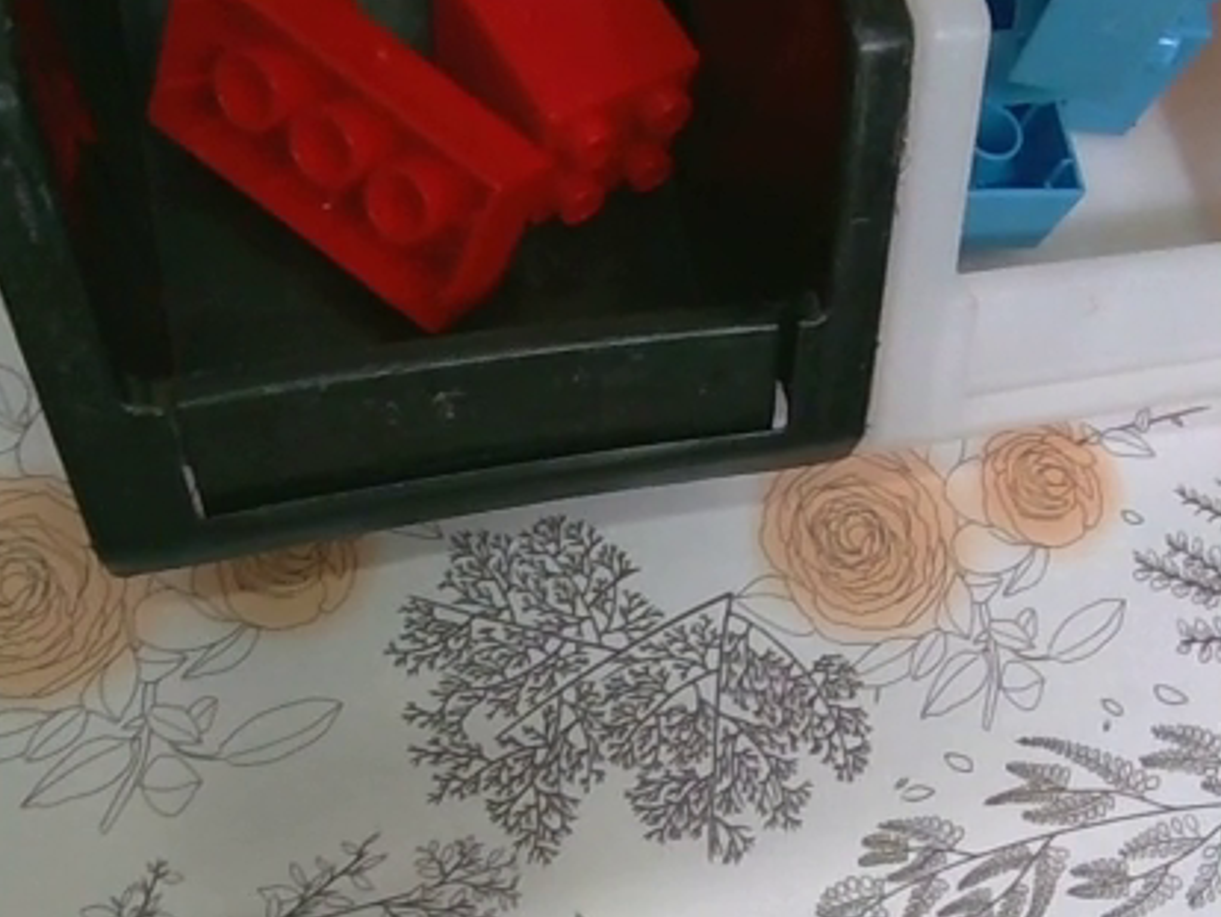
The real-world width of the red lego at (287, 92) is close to 3.6 cm.
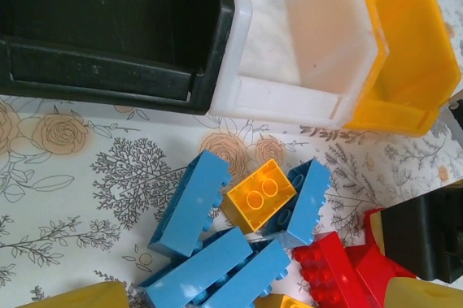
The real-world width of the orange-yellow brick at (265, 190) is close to 3.0 cm.
